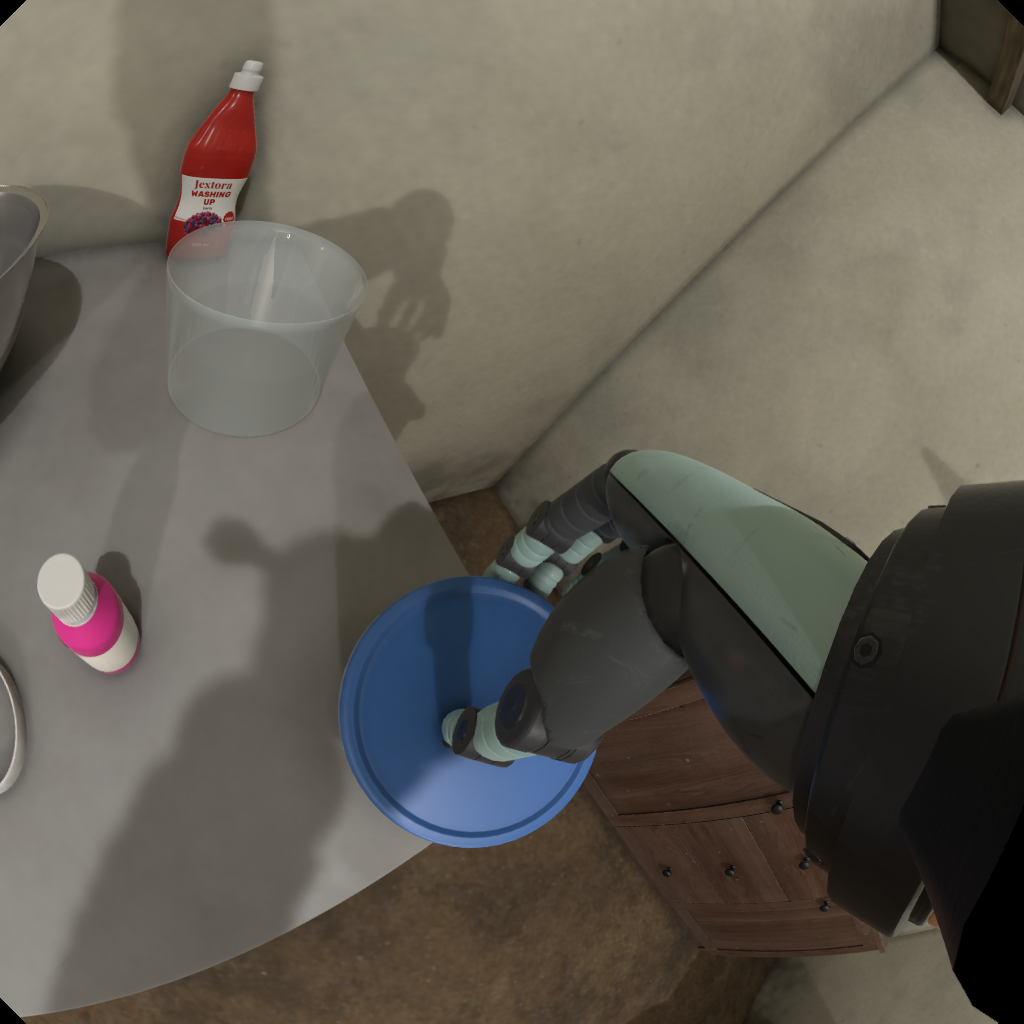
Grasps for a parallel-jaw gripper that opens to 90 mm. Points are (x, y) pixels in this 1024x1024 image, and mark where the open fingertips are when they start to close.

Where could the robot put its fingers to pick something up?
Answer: [[56, 549], [123, 678]]

